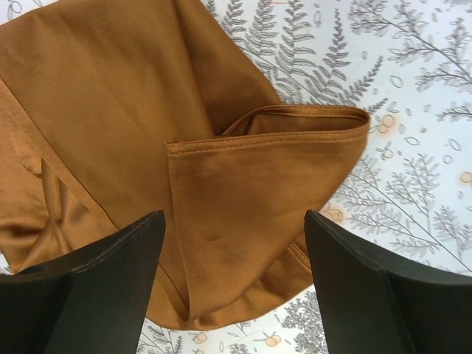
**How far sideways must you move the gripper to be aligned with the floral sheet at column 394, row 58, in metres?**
right 0.107 m

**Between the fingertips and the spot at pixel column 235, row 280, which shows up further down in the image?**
the spot at pixel column 235, row 280

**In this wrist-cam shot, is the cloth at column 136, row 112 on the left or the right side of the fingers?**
left

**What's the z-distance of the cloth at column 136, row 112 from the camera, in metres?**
0.172 m

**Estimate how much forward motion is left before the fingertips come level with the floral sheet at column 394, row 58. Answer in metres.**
0.106 m

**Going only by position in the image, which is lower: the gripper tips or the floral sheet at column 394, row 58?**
the gripper tips

